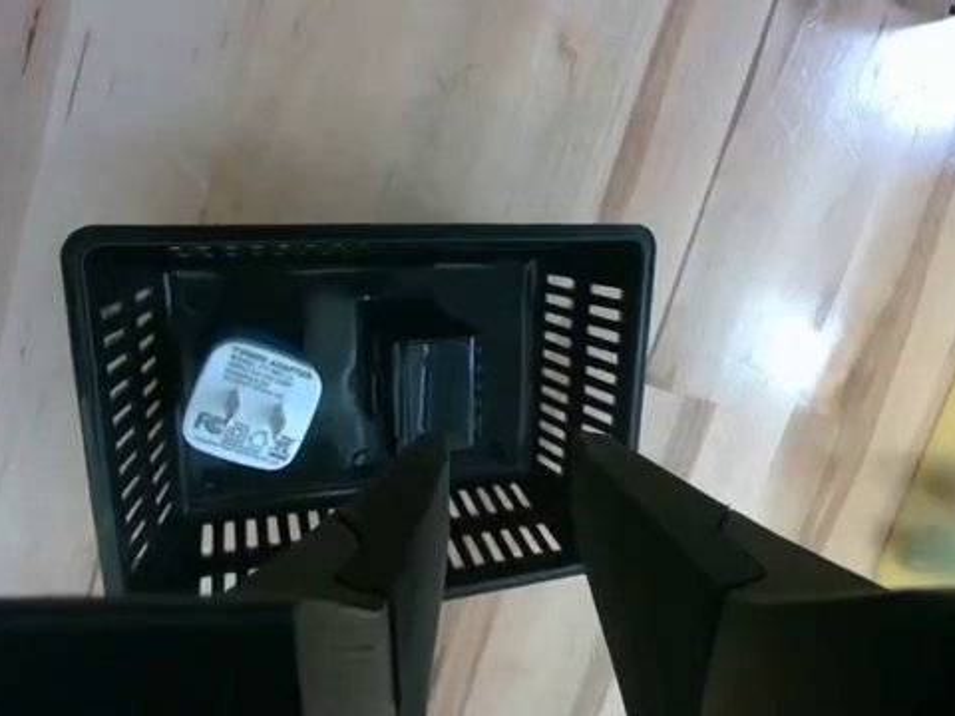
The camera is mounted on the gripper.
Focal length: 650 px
**Question:** After a quarter turn clockwise, is the dark block near (428,384) below or above the white plug adapter?
**Answer:** below

**Question:** If a detector's box for the dark block near (428,384) landed squarely on the white plug adapter, is the box displaced to the left or right of where it belongs?
**Answer:** left

